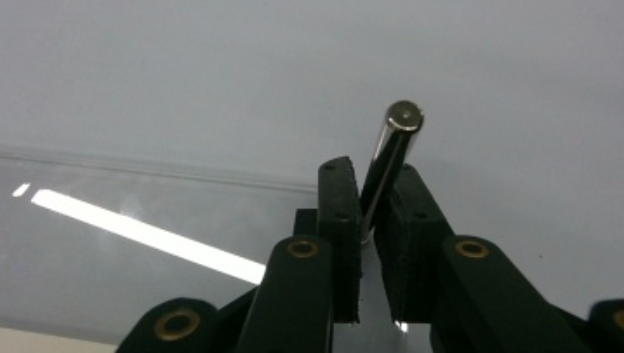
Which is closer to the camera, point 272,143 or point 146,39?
point 272,143

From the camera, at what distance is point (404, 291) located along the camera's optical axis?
7.8 cm

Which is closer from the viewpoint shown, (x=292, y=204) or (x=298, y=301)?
(x=298, y=301)

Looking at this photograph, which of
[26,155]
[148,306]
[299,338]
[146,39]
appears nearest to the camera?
[299,338]

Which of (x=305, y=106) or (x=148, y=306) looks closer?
(x=148, y=306)

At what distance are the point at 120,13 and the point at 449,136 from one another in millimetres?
142

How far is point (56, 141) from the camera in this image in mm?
133

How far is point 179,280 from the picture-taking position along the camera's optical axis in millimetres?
113

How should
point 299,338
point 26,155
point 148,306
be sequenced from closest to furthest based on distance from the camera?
1. point 299,338
2. point 148,306
3. point 26,155

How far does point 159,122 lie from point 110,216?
0.118ft

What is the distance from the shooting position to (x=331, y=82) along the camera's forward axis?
0.143m

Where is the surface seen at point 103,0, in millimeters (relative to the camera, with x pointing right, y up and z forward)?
(-88, 75, 162)

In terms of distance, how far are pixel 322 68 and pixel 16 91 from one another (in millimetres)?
113

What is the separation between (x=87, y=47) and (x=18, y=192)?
62mm

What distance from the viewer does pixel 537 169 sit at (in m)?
0.127

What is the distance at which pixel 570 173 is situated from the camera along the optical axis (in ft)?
0.415

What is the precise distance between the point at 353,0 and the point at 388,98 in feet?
0.175

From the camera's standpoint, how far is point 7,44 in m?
0.152

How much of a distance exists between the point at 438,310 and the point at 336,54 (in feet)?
0.351

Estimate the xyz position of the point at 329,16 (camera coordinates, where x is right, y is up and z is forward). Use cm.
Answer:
(0.8, 6.8, 15.8)

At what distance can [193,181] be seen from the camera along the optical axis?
4.98 inches

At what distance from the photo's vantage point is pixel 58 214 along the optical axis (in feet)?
0.401

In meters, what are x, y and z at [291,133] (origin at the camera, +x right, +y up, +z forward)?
(-0.007, 0.015, 0.134)
